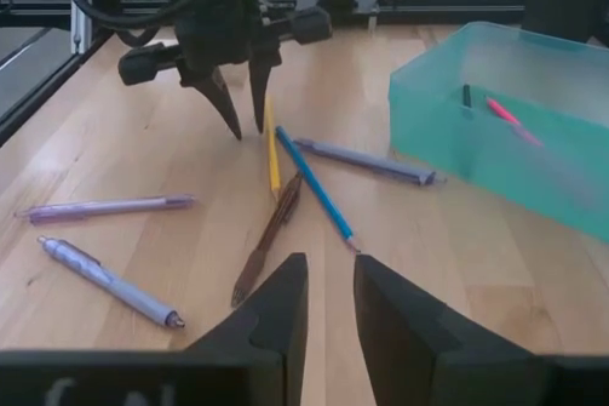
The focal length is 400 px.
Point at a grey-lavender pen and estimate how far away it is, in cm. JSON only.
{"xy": [409, 173], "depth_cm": 33.8}
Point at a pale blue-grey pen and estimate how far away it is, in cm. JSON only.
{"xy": [70, 256], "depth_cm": 27.8}
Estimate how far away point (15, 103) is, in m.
0.454
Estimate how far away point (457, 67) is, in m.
0.431
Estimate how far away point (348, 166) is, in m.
0.361
